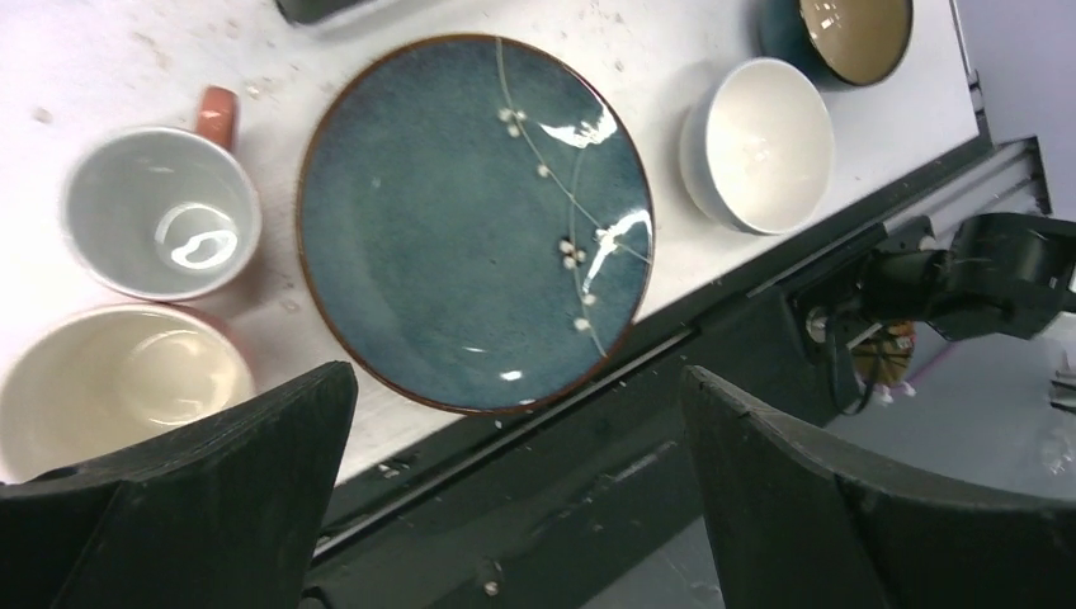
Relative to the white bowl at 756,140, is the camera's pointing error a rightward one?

No.

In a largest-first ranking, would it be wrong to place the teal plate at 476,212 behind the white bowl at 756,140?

Yes.

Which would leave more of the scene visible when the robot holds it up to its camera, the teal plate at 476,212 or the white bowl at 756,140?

The white bowl.

